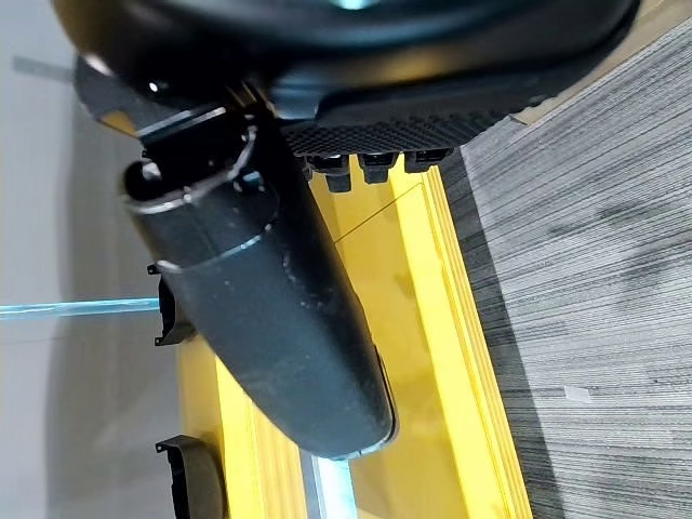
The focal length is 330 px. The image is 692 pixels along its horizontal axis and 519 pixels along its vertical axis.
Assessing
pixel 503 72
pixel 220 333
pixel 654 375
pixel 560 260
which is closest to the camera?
pixel 503 72

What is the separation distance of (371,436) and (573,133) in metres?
0.755

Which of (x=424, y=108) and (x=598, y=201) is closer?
(x=424, y=108)

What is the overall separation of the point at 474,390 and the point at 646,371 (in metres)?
0.280

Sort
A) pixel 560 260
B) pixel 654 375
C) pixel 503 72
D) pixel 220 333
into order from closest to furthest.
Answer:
pixel 503 72 < pixel 220 333 < pixel 654 375 < pixel 560 260

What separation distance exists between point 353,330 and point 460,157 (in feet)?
2.848

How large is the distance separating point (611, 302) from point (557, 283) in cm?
9.3

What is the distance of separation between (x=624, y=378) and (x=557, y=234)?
11.16 inches

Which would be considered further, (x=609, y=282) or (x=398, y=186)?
(x=398, y=186)

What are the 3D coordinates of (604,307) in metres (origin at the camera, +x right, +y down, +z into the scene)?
(0.469, 0.069, 0.592)

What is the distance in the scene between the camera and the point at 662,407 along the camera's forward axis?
524mm

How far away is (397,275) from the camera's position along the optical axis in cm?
73.5

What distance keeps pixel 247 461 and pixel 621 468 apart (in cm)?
63.6

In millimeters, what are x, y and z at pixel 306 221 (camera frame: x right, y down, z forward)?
(-8, -10, 69)

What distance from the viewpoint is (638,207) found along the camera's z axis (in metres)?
0.557

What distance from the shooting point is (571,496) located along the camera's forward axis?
2.044 feet

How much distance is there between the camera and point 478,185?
80.1 cm

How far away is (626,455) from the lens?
0.558 meters

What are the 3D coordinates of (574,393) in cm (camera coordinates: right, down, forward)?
(43.8, 23.7, 62.6)

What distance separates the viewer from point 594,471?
0.596 m

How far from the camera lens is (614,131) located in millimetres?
584

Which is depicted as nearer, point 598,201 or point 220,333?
point 220,333

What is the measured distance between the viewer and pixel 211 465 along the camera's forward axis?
0.440m
